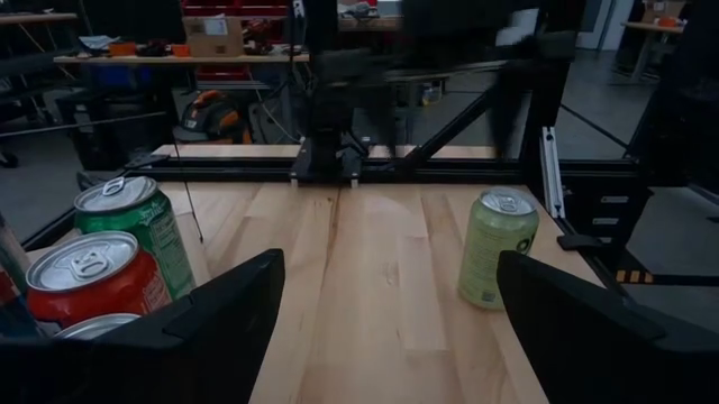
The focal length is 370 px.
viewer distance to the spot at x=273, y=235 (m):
0.52
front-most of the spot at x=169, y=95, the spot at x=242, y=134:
spot at x=242, y=134
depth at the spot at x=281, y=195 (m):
0.62
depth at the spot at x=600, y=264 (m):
0.46
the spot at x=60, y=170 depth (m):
2.75
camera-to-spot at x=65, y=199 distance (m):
2.35
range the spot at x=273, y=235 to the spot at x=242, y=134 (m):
2.01
